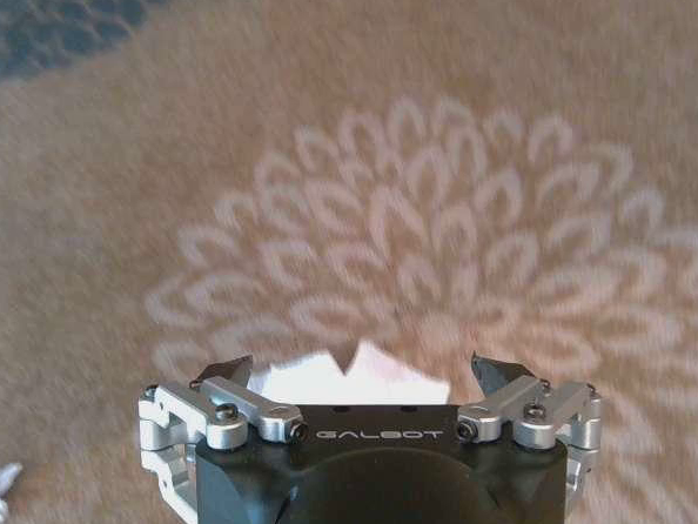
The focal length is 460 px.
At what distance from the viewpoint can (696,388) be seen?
1.040 feet

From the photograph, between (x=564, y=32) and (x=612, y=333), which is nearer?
(x=612, y=333)

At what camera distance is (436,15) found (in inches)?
18.20

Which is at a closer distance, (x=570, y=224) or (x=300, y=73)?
(x=570, y=224)

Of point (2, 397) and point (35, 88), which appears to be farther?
point (35, 88)

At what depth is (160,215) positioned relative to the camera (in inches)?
15.49

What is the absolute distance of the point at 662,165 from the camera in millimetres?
383

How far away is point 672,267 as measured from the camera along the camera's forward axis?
35.0 centimetres

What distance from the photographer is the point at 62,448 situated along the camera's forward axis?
1.066 feet

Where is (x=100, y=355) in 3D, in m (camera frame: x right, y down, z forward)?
(-0.192, 0.072, 0.349)

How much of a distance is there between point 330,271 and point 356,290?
2.6 centimetres

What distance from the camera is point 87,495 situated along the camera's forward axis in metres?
0.31

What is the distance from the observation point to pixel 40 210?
404mm

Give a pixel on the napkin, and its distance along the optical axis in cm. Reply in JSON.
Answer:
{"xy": [324, 383], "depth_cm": 32.7}

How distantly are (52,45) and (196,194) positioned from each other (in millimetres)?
268

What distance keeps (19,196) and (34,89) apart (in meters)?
0.13

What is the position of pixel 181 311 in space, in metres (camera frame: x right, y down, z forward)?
(-0.132, 0.039, 0.359)

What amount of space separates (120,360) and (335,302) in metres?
0.17
